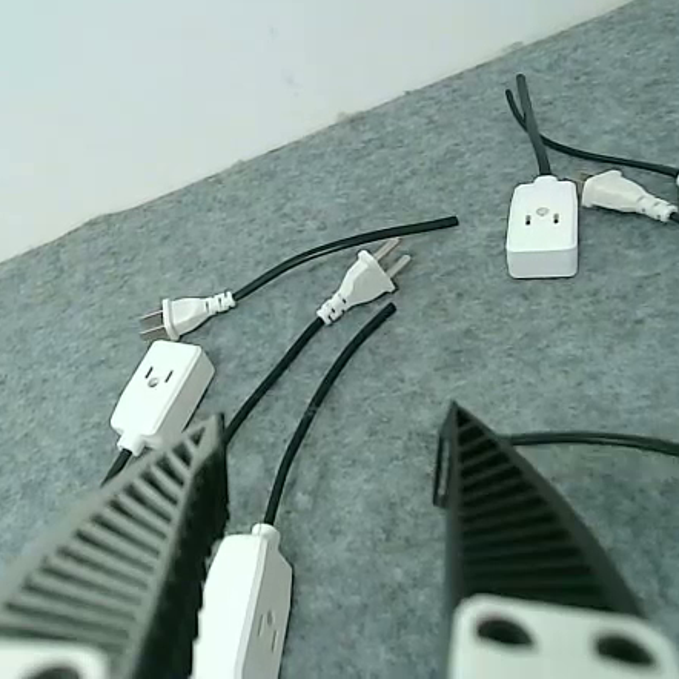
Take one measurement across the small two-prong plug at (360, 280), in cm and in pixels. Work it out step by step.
Physical size: about 2.0 cm
Edge pixels: (352, 264), (370, 300)
Apparent size = sqrt((370 - 352)^2 + (300 - 264)^2) = 40 px
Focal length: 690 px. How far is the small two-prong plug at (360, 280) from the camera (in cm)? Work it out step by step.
Distance from the camera = focal length * physical size / apparent size = 690 * 2.0 / 40 = 34.5 cm
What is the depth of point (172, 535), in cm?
9.1
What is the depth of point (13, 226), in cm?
47.4
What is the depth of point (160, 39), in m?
0.419
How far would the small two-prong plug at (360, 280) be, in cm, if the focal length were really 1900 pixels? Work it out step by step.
Distance from the camera = focal length * physical size / apparent size = 1900 * 2.0 / 40 = 95.0 cm
